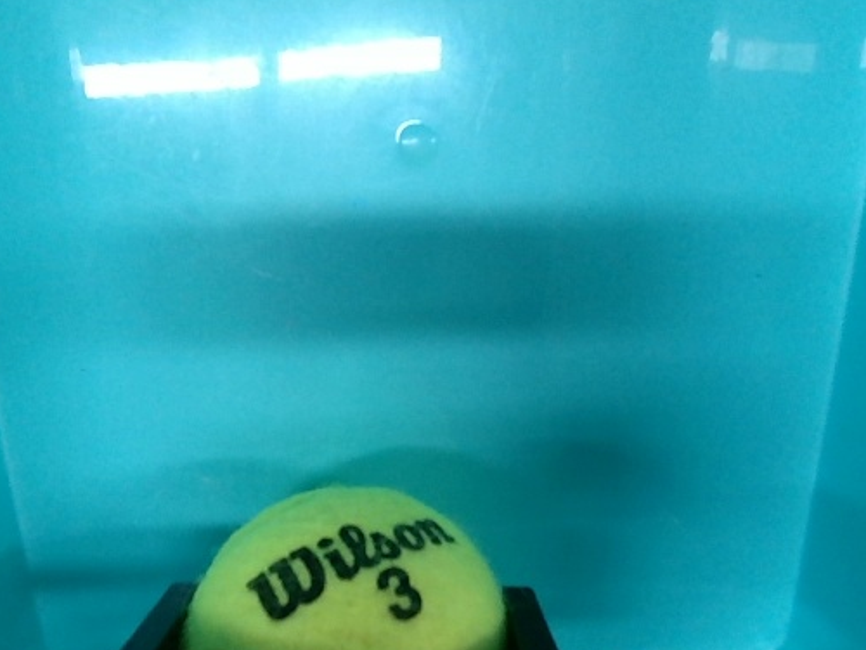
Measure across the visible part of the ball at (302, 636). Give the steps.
Actual size ≈ 6.1 cm
Endpoints: (184, 636), (503, 636)
Size in pixels = 503 − 184 = 319 px
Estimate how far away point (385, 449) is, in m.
0.18
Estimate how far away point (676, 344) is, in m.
0.17
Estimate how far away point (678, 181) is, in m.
0.16
